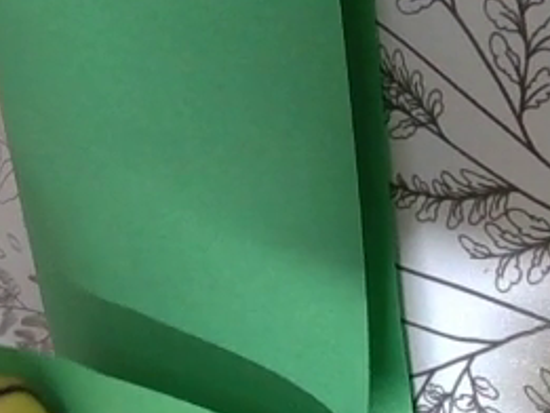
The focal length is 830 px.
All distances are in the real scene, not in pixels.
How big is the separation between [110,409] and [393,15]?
87 millimetres

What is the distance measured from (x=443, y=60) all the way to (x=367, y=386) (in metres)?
0.046

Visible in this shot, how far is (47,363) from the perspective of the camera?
0.149 meters

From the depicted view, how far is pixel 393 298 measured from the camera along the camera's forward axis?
0.110m

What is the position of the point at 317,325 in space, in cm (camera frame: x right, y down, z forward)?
(0.6, 1.7, 11.7)

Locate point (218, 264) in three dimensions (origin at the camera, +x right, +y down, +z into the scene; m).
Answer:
(-0.009, 0.009, 0.127)

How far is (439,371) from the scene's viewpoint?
0.360 feet

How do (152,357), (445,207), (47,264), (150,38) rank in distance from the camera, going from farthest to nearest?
1. (47,264)
2. (152,357)
3. (150,38)
4. (445,207)

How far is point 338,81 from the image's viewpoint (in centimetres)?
10.3

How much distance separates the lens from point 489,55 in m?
0.091

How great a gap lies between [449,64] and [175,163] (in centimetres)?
4.9

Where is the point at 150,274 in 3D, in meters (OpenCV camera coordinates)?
(-0.021, 0.012, 0.140)

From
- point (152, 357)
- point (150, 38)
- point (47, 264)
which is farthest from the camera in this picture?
point (47, 264)

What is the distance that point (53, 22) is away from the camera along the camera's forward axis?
0.140 metres

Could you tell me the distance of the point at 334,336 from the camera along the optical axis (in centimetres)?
11.5

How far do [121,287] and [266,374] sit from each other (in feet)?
0.117

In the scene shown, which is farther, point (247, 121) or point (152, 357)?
point (152, 357)

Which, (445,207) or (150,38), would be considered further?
(150,38)

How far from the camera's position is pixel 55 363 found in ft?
0.483

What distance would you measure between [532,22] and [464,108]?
0.042ft

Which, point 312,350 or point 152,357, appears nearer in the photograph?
point 312,350

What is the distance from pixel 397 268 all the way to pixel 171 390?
0.185 feet

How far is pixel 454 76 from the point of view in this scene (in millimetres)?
95
